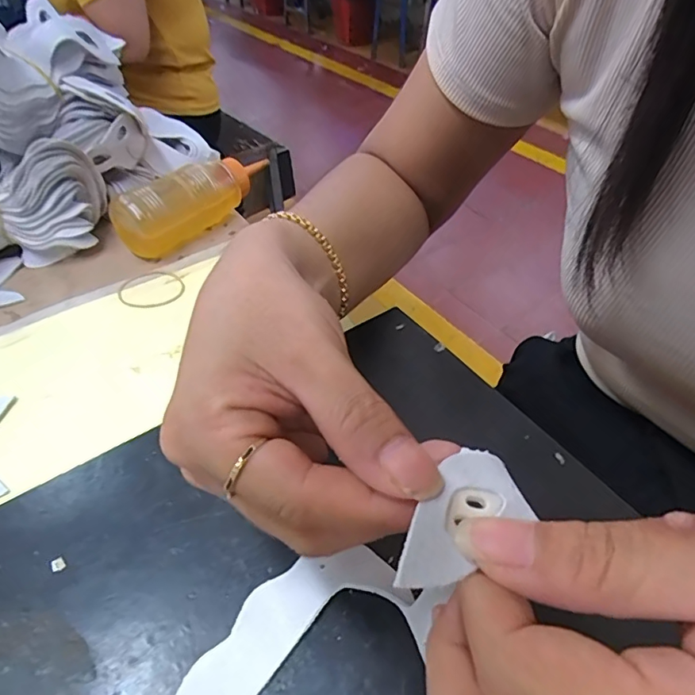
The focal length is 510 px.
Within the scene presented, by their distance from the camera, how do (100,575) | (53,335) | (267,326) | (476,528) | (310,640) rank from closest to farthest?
(476,528) → (267,326) → (310,640) → (100,575) → (53,335)

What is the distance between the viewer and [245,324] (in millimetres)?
159

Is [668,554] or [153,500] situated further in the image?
[153,500]

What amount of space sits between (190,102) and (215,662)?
1055mm

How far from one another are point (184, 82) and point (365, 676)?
1070 mm

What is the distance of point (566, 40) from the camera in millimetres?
227

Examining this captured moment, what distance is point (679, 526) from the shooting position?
0.342 ft

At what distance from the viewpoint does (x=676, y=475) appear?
0.961 ft

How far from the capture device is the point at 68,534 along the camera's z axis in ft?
0.726

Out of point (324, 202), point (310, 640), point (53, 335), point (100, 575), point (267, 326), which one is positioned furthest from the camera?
point (53, 335)

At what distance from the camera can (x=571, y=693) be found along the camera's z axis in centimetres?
9.1

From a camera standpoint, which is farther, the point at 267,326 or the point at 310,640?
the point at 310,640

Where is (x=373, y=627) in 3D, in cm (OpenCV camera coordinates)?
(1.0, 10.7, 19.3)

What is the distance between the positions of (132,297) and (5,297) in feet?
0.307

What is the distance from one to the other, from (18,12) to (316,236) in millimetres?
803

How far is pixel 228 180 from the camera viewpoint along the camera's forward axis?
1.417ft

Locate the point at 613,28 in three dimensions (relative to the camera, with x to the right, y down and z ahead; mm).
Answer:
(111, -133, 211)

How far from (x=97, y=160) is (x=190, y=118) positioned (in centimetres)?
67.6

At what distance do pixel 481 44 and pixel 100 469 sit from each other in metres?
0.283

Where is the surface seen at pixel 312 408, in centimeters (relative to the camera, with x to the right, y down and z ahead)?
(-1.0, 1.8, 14.8)

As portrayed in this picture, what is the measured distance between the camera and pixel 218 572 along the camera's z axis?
20.9cm

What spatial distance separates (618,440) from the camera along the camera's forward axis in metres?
0.323

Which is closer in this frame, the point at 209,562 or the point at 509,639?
the point at 509,639
